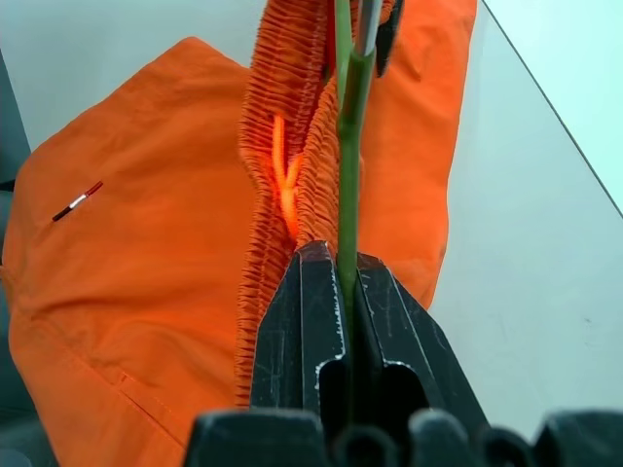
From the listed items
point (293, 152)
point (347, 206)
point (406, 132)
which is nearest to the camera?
point (347, 206)

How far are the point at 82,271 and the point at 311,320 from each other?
0.229 m

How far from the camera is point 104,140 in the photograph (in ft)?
0.893

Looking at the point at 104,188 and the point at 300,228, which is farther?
the point at 104,188

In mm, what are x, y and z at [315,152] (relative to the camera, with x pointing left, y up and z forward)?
(-3, 25, 119)

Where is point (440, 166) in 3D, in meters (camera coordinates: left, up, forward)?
(-0.076, 0.037, 0.217)

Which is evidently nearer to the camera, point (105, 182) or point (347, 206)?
point (347, 206)

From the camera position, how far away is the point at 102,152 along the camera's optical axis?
0.269 m

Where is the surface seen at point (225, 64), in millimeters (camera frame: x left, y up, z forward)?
(59, 122, 277)

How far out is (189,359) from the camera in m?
0.205

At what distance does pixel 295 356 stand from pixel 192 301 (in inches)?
7.66

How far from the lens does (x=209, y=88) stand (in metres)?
0.276

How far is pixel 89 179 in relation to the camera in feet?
0.863

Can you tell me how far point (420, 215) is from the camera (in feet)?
0.661

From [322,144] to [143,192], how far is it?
18.6 cm

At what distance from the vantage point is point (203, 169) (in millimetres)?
269

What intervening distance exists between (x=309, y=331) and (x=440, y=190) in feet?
0.567

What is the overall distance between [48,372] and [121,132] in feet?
0.535

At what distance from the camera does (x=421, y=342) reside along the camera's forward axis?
0.206 feet

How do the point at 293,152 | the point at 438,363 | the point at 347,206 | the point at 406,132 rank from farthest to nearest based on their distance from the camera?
the point at 406,132
the point at 293,152
the point at 347,206
the point at 438,363

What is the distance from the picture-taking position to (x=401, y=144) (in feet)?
0.686

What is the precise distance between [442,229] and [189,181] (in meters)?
0.170

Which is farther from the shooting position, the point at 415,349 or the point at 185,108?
the point at 185,108
